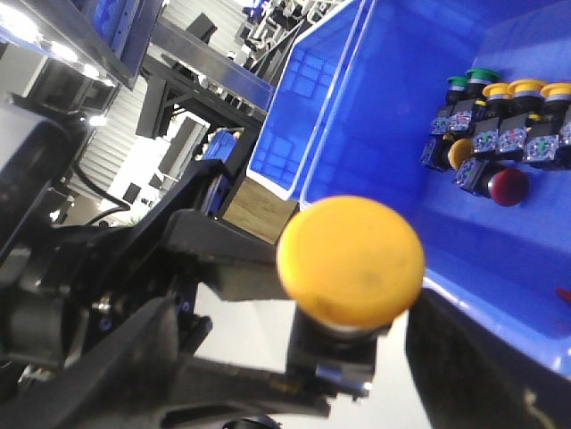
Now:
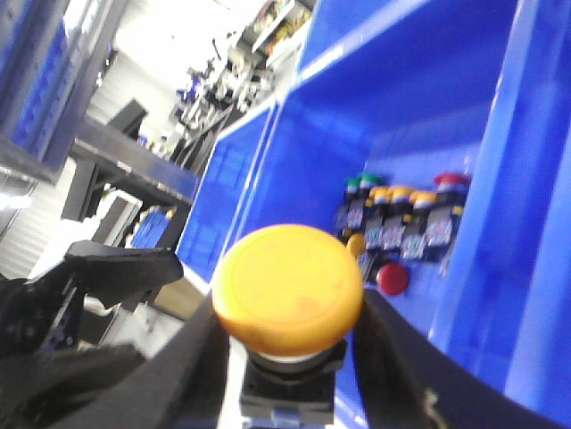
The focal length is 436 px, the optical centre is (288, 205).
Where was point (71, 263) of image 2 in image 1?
moved
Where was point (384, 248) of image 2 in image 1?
[500, 152]
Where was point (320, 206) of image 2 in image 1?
[416, 110]
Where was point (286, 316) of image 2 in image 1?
moved
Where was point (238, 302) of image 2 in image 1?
moved
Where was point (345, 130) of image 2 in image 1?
[453, 19]
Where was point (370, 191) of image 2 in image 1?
[484, 88]
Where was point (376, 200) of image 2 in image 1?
[492, 98]
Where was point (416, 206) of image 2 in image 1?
[548, 103]
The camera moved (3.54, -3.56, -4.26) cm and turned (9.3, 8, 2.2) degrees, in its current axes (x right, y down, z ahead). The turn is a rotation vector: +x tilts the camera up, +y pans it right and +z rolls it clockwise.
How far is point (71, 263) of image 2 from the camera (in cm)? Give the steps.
Same point in image 1: it moved, so can't triangulate
Depth ≈ 28.2 cm
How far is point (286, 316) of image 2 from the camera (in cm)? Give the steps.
Same point in image 1: it moved, so can't triangulate
Depth ≈ 9.8 cm
